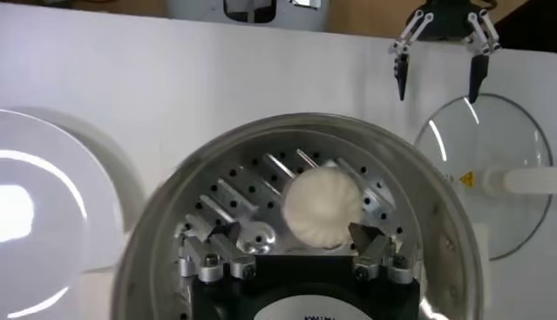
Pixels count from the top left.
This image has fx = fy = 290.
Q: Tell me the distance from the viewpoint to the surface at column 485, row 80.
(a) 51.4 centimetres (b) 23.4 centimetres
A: (a) 51.4 centimetres
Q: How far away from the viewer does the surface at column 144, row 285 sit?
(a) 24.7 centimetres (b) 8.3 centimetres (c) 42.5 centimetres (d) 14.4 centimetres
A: (a) 24.7 centimetres
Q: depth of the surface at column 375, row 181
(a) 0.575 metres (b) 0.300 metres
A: (b) 0.300 metres
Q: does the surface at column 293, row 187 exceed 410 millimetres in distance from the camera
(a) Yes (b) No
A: (b) No
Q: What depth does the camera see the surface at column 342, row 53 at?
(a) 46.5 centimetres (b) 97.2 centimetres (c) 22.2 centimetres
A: (a) 46.5 centimetres
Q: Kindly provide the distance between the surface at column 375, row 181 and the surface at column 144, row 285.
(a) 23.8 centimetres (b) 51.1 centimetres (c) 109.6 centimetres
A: (a) 23.8 centimetres
